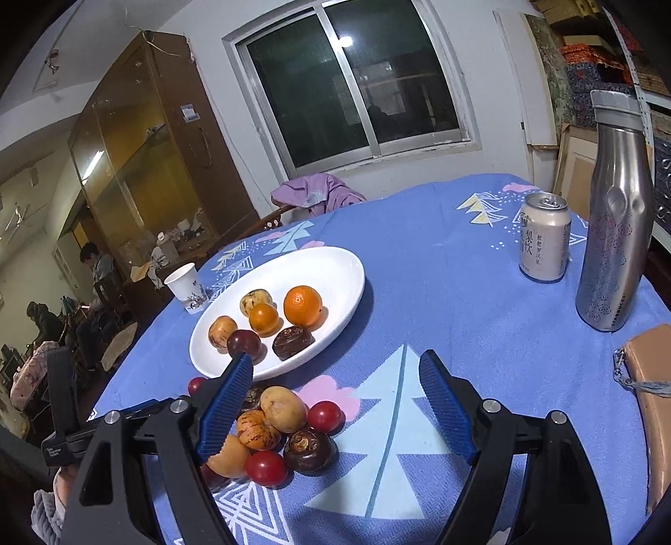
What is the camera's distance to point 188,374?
308mm

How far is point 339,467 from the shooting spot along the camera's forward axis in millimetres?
162

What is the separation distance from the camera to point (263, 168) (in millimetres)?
1391

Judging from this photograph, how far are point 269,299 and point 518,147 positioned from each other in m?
1.479

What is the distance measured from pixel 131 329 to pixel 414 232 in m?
1.964

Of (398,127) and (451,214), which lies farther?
(398,127)

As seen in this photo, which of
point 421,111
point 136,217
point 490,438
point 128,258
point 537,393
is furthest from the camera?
point 128,258

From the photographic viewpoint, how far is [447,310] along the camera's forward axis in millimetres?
258

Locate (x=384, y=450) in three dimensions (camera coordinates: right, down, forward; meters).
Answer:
(0.036, 0.123, 0.163)

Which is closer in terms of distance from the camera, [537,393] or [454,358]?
[537,393]

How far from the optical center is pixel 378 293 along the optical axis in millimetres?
323

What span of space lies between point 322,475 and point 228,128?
1.668 meters

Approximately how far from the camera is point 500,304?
9.24 inches

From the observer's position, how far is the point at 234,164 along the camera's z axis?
4.497ft

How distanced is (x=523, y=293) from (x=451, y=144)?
1291 mm

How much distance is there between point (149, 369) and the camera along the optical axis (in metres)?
0.342

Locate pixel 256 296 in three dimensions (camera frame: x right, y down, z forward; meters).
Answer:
(-0.107, 0.014, 0.331)

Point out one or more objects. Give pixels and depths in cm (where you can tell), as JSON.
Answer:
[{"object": "steel bottle", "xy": [615, 218]}, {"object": "drink can", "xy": [543, 237], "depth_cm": 20.0}, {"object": "tan pouch", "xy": [652, 402]}, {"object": "white oval plate", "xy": [335, 264], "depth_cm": 37.2}]
